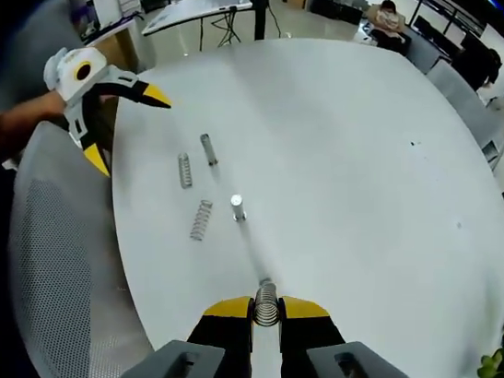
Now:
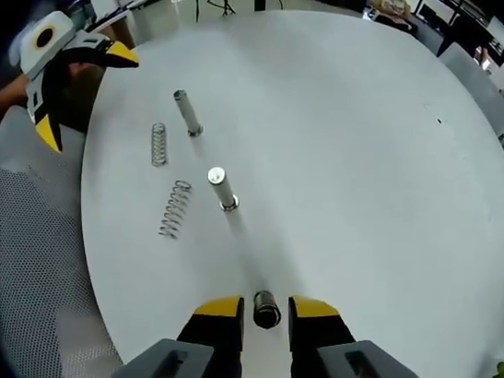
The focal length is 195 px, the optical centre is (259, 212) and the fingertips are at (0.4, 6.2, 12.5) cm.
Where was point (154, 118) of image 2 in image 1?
[178, 147]
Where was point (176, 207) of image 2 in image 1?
[202, 219]
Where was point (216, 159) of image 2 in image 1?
[231, 184]
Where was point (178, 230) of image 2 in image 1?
[203, 235]
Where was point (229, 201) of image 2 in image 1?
[240, 214]
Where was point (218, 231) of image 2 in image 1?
[233, 238]
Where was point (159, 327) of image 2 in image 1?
[187, 313]
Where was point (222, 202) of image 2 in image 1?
[235, 215]
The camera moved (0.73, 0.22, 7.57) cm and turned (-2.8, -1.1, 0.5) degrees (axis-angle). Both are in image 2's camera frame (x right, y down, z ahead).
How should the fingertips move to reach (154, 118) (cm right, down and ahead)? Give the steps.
In image 1: (178, 147)
Lens distortion: too large to triangulate
Depth ≈ 20.0 cm
Right of the camera ≈ -13.4 cm
Down from the camera ≈ -11.9 cm
Offset = (right, down, depth) − fingertips = (-13.4, -11.9, 20.0) − (0.4, 6.2, 12.5) = (-13.8, -18.1, 7.5) cm
Between the fingers? no
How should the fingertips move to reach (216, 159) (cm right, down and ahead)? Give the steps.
In image 1: (231, 184)
Lens distortion: small
Without the rotation = (231, 184) rotated by (2.8, 1.1, -0.5) degrees = (234, 175)
Disparity in x = 234 − 216 = 18 px
Pixels from centre = 234 − 259 = -25 px
Depth = (focal length × move right − pixels from centre × move ahead) ÷ disparity = (195 × 0.73 − (-25) × 7.57) ÷ 18 = (142.35 − (-189.25)) ÷ 18 = 331.6 ÷ 18 = 18.4 cm
Right of the camera ≈ -4.2 cm
Down from the camera ≈ -5.2 cm
Offset = (right, down, depth) − fingertips = (-4.2, -5.2, 18.4) − (0.4, 6.2, 12.5) = (-4.6, -11.4, 5.9) cm
Between the fingers? no
